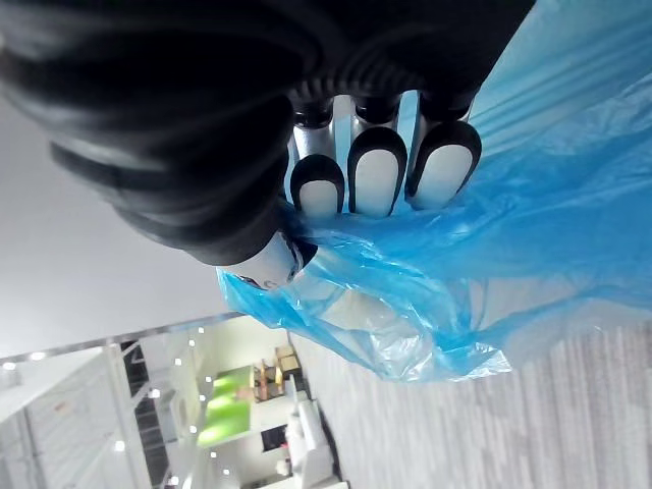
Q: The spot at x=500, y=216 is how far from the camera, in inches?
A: Relative to the camera, the spot at x=500, y=216 sits at a depth of 4.6 inches.
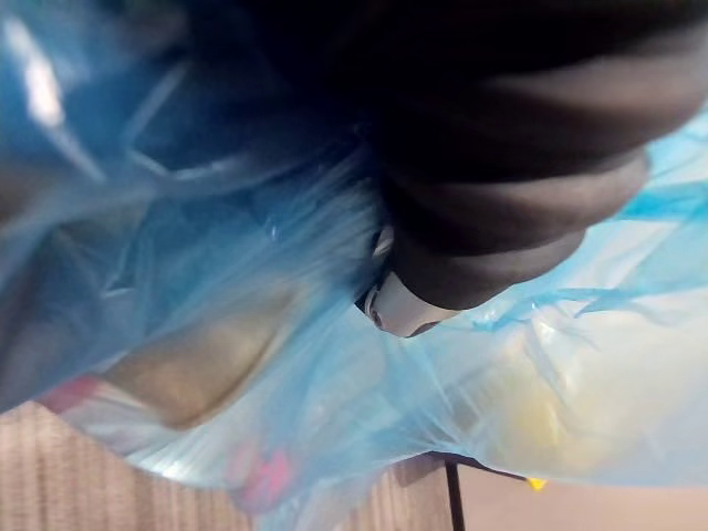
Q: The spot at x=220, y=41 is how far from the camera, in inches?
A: Relative to the camera, the spot at x=220, y=41 sits at a depth of 2.4 inches.
